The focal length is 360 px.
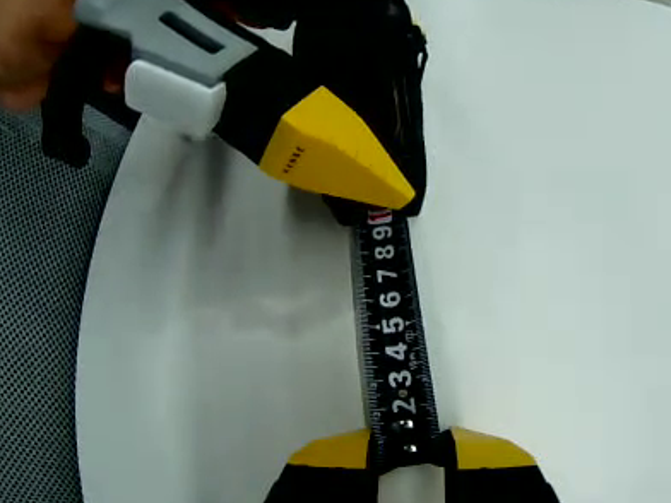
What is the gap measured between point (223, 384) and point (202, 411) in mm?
18

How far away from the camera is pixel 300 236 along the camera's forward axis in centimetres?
17.1

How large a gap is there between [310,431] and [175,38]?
0.481ft

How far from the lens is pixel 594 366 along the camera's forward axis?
11.2 centimetres

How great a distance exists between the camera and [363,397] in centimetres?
13.3

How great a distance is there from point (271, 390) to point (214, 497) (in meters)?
0.06

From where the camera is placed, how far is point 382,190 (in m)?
0.11

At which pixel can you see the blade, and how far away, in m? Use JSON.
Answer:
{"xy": [389, 325], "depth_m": 0.124}

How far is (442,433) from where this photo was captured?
0.10 metres

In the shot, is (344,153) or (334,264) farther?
(334,264)

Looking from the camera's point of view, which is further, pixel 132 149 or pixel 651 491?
pixel 132 149

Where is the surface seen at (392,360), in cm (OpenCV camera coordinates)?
(1.9, 3.7, 11.9)

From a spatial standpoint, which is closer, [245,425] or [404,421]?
[404,421]

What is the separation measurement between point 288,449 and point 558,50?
11.38 inches

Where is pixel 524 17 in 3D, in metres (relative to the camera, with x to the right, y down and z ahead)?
(0.137, -0.189, 0.215)

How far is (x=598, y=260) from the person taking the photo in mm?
129

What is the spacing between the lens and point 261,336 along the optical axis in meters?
0.15

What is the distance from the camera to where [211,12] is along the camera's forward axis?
9.9cm
